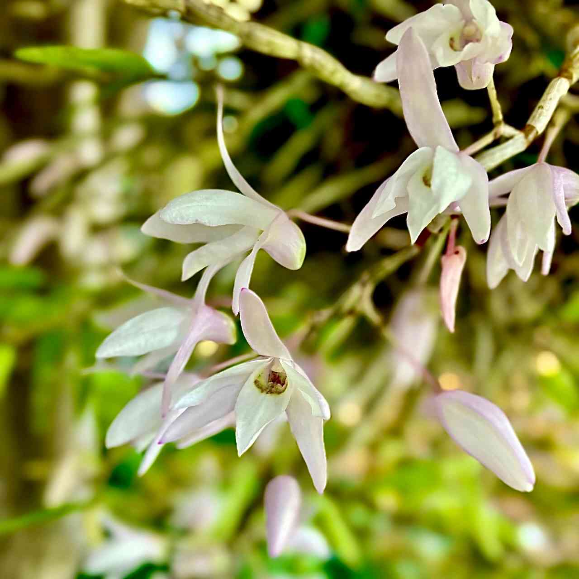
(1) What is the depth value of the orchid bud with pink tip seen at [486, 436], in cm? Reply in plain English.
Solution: The distance from the camera to the orchid bud with pink tip seen at [486, 436] is 16 centimeters.
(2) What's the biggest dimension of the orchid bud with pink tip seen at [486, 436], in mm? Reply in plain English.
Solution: In real life, the orchid bud with pink tip seen at [486, 436] is about 25 millimeters long.
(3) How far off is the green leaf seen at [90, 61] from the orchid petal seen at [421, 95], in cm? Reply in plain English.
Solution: The distance separating the orchid petal seen at [421, 95] and the green leaf seen at [90, 61] is roughly 9 centimeters.
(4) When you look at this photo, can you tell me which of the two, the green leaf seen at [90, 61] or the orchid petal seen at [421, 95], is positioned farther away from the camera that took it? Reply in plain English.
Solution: Of the green leaf seen at [90, 61] and the orchid petal seen at [421, 95], the more distant from the viewpoint is the green leaf.
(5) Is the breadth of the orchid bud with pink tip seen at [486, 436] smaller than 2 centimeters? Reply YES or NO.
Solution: YES.
